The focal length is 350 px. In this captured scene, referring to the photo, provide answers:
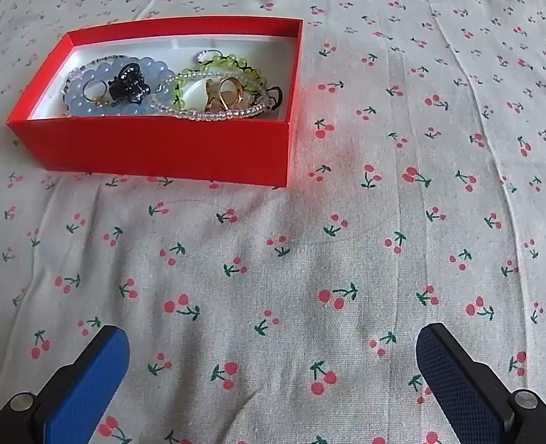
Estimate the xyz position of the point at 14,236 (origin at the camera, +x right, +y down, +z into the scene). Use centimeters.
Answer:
(-17.1, 0.8, 18.3)

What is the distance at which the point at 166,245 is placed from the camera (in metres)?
0.181

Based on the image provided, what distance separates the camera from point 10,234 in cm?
18.3

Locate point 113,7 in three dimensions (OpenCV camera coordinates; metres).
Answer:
(-0.178, -0.241, 0.301)

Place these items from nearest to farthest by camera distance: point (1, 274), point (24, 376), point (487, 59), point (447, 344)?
1. point (447, 344)
2. point (24, 376)
3. point (1, 274)
4. point (487, 59)

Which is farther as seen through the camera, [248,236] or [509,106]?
[509,106]

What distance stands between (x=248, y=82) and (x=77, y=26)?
0.256 m

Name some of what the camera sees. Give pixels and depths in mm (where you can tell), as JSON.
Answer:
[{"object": "pale blue bead bracelet", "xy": [79, 94]}, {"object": "green bead bracelet", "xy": [235, 64]}, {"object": "red box", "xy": [159, 147], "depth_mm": 176}, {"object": "clear bead bracelet", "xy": [193, 111]}]

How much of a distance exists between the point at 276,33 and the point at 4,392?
275 mm

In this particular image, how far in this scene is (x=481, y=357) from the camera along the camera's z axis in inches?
5.67

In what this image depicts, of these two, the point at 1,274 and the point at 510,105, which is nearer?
the point at 1,274

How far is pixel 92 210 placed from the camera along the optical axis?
0.192 metres

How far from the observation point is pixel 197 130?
16.1 centimetres

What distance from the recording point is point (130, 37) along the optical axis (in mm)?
205

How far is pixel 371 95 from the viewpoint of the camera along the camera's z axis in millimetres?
228

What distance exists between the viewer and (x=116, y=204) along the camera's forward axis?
193mm

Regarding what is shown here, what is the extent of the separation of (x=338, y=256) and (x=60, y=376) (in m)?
0.137

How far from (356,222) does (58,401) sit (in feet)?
0.519
